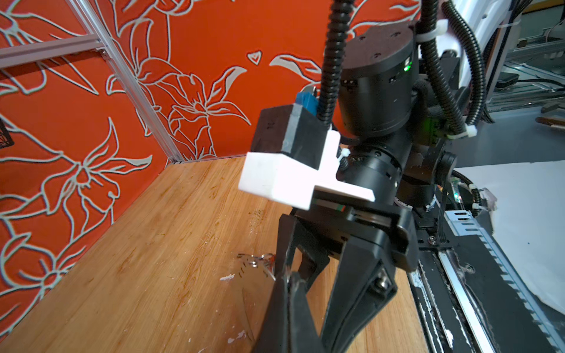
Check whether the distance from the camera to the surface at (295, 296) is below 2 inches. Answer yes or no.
no

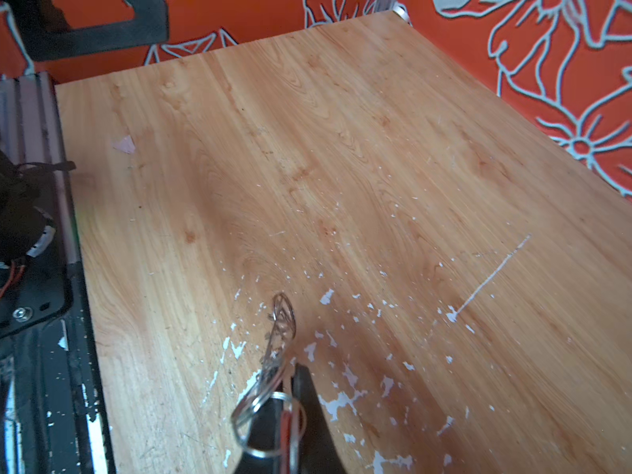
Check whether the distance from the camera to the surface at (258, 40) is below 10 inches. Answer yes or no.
no

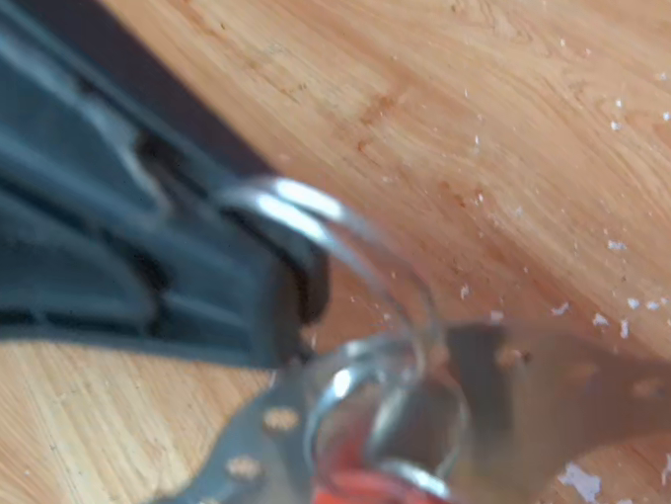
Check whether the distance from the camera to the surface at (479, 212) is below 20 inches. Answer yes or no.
yes

